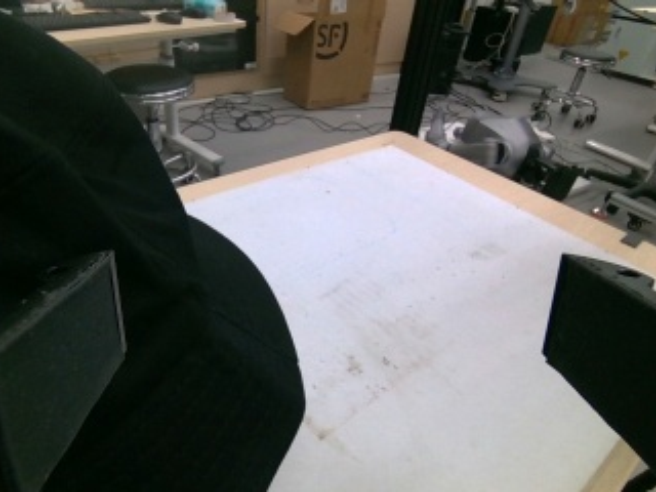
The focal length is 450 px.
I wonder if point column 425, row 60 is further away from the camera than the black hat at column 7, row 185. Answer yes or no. yes
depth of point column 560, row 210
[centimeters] 70.2 centimeters.
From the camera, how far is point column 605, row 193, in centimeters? Maybe 222.1 centimeters.
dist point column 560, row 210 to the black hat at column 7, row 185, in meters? They're about 0.730 meters apart.
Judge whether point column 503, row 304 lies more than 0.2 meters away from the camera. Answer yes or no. yes
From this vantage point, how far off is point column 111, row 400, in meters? Its depth is about 0.143 meters.
